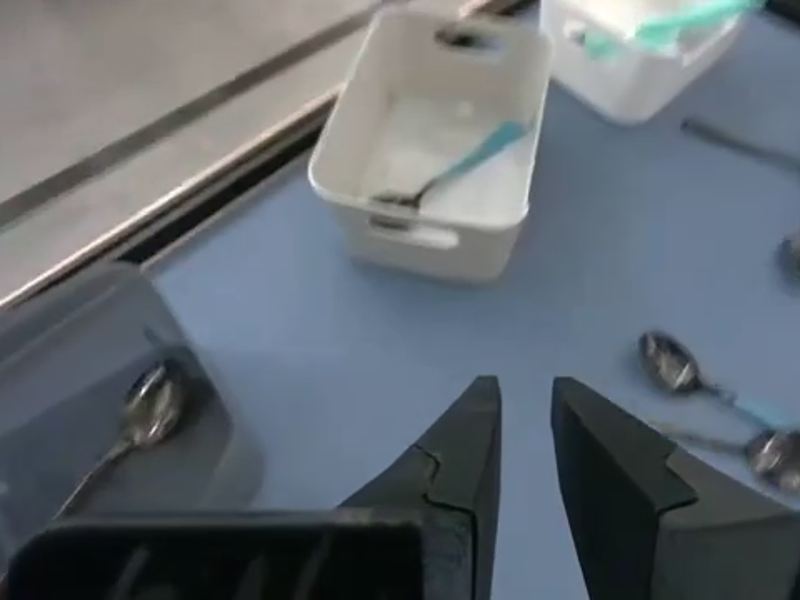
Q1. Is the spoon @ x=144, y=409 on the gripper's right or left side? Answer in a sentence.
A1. To center on the spoon @ x=144, y=409, the arm must translate left.

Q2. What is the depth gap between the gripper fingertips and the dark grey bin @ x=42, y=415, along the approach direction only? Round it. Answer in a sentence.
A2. The dark grey bin @ x=42, y=415 lies ahead of the gripper tips, along the gripper axis, by 19 centimeters.

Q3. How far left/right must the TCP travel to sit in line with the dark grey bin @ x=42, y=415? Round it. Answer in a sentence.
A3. Measured left/right from the fingertips, the dark grey bin @ x=42, y=415 sits 28 centimeters left.

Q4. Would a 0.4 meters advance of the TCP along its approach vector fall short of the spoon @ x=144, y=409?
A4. no

